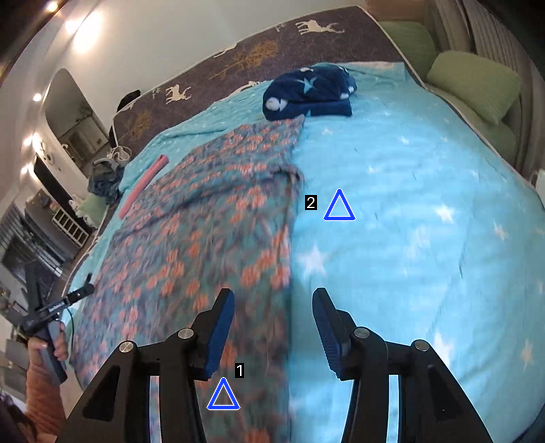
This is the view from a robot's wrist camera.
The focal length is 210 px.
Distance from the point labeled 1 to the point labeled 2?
I'd say 19.3 cm.
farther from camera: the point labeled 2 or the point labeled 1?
The point labeled 2 is the more distant one.
